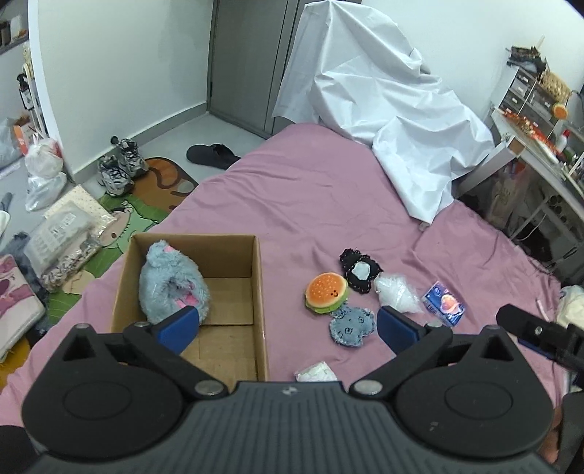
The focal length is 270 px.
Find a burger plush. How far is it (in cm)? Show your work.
Position in the image: (326, 291)
Edges: (309, 309), (342, 277)
Size in pixels = √((342 − 309)² + (309 − 277)²) = 46 px
Real size ≈ 6.2 cm
Distance = focal length × real size / size in pixels = 270 × 6.2 / 46 = 36.4 cm
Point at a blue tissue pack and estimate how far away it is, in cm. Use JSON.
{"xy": [443, 304], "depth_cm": 37.0}
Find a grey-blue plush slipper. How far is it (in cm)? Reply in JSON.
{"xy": [171, 284], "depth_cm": 27.2}
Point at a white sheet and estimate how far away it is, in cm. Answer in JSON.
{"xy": [383, 109], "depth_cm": 66.9}
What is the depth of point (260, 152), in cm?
55.3
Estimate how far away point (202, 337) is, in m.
0.32
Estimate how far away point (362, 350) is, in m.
0.33
